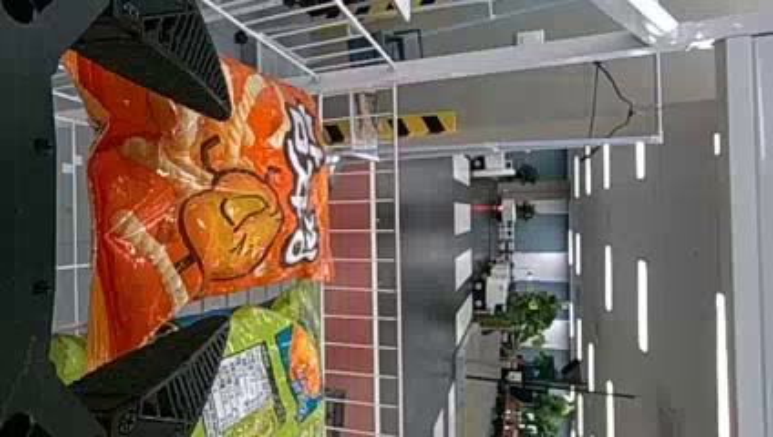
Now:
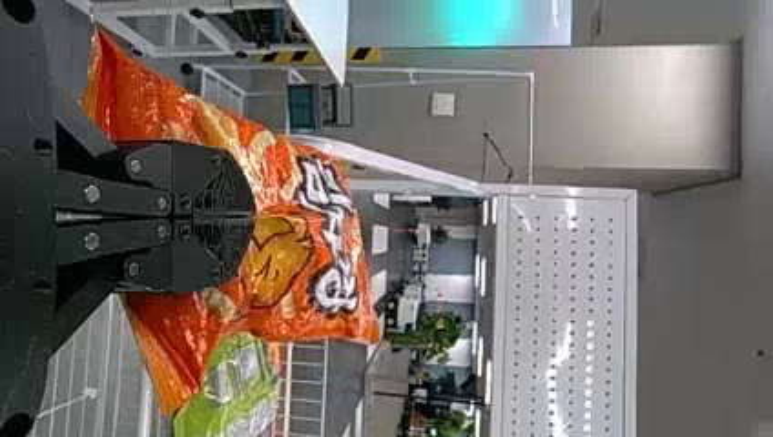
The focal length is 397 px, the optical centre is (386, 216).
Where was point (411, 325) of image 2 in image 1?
[500, 306]
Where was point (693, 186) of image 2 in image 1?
out of view
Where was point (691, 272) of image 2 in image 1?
out of view
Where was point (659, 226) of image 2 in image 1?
out of view
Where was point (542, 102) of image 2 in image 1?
hidden
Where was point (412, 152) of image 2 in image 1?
[497, 104]
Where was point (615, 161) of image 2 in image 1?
out of view
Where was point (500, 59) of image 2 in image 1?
out of view
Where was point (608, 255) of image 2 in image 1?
out of view
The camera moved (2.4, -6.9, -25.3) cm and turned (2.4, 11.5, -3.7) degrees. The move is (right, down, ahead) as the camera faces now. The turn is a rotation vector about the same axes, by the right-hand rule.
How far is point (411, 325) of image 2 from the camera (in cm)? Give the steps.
Match in image 1: (500, 306)
Lens distortion: small
Without the rotation = (500, 306) rotated by (-2.4, -11.5, 3.7) degrees = (412, 325)
Parallax in x = 412 - 411 = 1 px, too small to triangulate
Estimated depth ≈ 873.3 cm
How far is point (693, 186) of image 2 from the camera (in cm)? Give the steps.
Match in image 1: out of view, so can't triangulate
Estimated depth ≈ 232.3 cm
